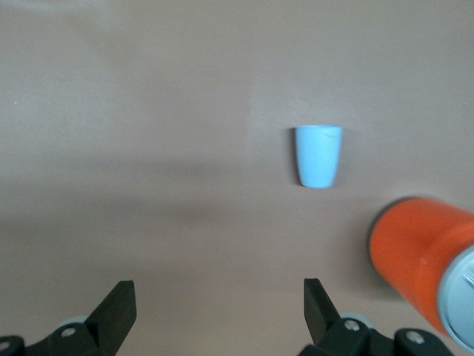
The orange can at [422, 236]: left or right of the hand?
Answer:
Right, as far as I can tell.
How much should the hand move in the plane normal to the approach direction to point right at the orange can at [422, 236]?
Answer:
It's 28.3 centimetres to the right and 5.4 centimetres down in the gripper's frame.
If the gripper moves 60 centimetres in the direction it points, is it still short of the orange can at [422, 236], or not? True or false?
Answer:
False
